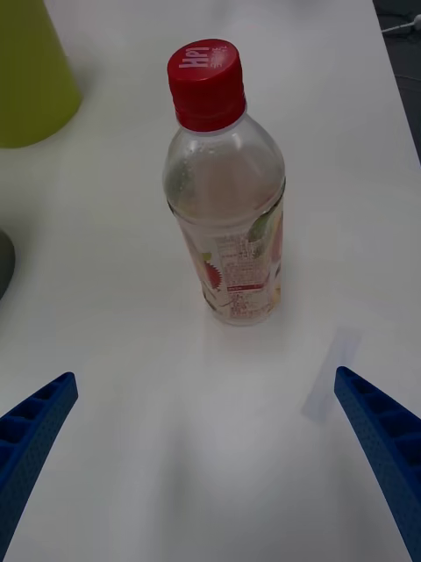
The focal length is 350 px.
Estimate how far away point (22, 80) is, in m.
0.414
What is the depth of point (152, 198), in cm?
39.5
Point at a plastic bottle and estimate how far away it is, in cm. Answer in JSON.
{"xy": [225, 184], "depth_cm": 16.8}
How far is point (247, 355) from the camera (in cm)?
29.4
